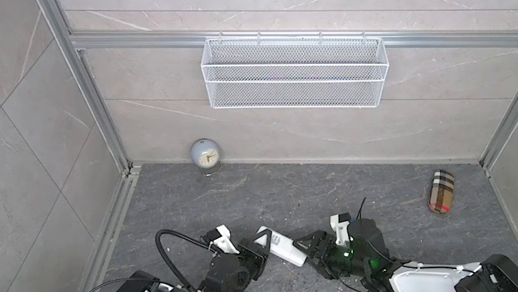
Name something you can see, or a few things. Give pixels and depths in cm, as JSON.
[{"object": "white wire mesh basket", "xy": [349, 75], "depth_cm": 90.3}, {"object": "plaid cylindrical can", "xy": [442, 185], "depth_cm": 113.2}, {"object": "small round clock", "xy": [204, 152], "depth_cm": 115.7}]
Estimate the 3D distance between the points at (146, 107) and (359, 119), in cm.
62.4
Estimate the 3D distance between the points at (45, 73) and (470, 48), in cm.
103.4
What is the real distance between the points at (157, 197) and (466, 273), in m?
0.89
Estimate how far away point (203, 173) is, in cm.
119.9
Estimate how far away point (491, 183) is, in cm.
125.0
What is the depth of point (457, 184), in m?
1.18
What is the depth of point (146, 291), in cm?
55.7
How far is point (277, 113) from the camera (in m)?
1.13
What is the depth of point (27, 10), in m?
0.81
